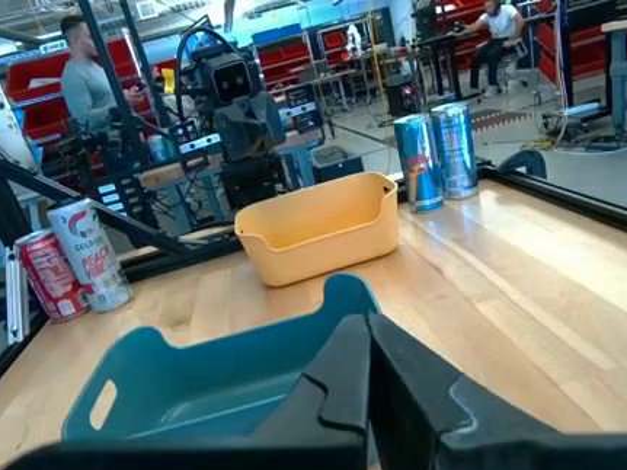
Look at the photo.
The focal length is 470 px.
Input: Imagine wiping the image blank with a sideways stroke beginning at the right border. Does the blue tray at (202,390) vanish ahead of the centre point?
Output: No.
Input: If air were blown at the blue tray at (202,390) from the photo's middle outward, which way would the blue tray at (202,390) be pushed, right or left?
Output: Left.
